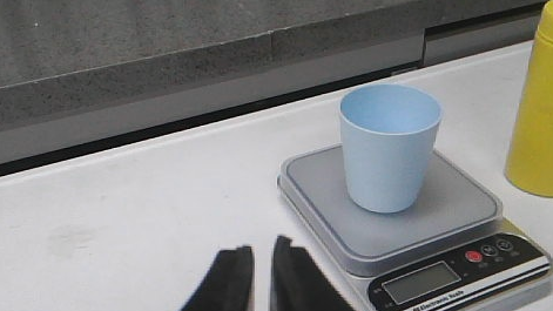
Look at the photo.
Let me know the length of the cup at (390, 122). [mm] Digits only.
101

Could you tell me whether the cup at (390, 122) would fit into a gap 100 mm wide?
Yes

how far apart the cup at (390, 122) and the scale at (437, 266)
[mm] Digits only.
116

